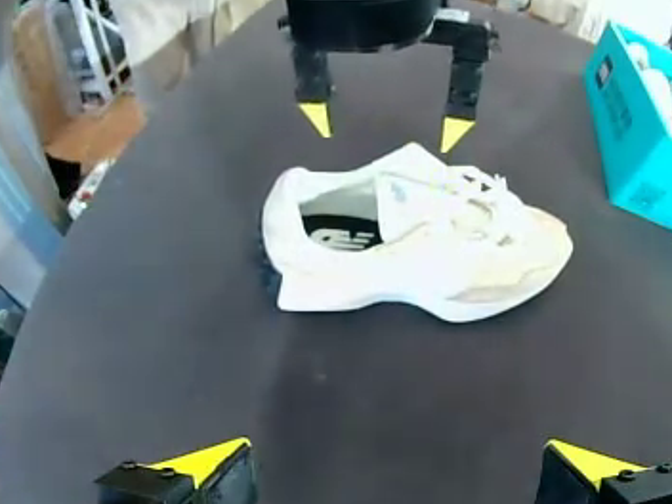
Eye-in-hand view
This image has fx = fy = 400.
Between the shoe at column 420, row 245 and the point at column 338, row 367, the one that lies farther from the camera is the point at column 338, row 367.
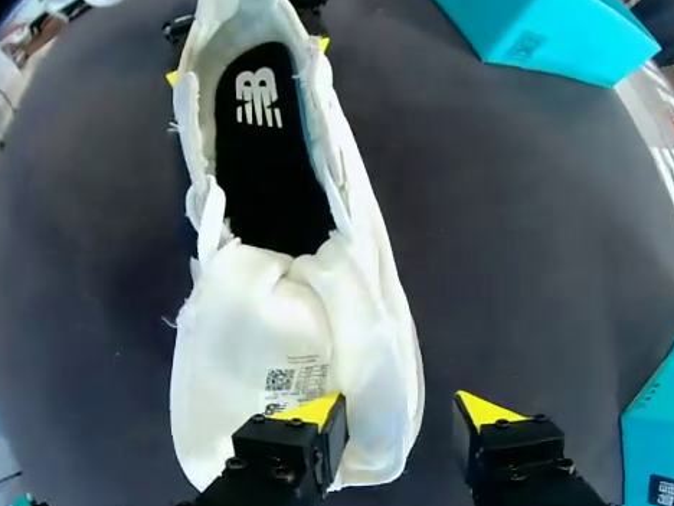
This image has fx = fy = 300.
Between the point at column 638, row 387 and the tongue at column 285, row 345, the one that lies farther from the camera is the point at column 638, row 387.
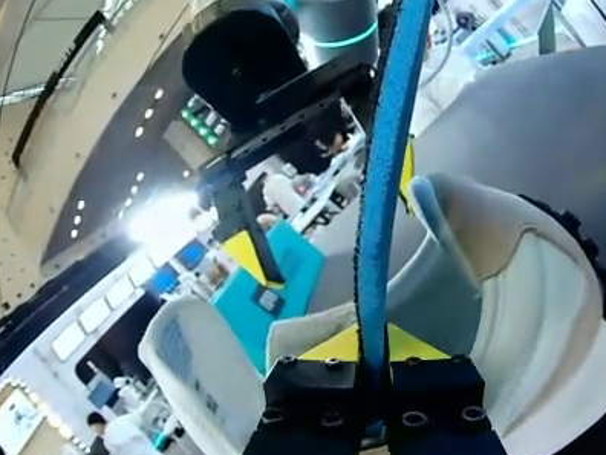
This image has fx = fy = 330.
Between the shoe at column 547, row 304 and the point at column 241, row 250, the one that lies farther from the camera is the point at column 241, row 250.
